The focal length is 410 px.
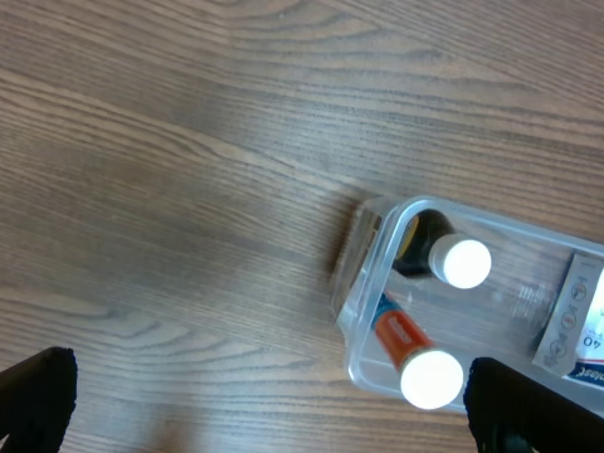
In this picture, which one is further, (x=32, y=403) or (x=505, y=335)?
(x=505, y=335)

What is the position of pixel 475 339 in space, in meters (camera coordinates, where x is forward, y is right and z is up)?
(0.393, 0.160, -0.105)

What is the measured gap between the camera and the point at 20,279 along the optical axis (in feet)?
1.026

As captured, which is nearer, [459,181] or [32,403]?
[32,403]

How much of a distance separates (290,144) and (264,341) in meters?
0.171

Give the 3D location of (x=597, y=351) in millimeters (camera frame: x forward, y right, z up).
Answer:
(362, 248, -106)

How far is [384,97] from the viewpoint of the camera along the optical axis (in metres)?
0.337

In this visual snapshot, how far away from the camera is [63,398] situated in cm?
8.7

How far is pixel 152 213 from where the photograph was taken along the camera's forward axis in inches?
12.66

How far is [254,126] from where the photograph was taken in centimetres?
32.3

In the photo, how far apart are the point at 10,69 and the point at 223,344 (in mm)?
272

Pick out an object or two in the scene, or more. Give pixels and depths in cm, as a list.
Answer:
- container (369, 271): 27.2 cm

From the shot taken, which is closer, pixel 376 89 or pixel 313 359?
pixel 376 89

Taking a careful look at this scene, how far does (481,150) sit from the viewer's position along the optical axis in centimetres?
36.0

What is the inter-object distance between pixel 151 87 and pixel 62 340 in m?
0.221

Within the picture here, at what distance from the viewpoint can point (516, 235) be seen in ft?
1.247

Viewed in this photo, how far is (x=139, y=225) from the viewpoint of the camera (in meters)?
0.321

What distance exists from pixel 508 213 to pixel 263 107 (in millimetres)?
234
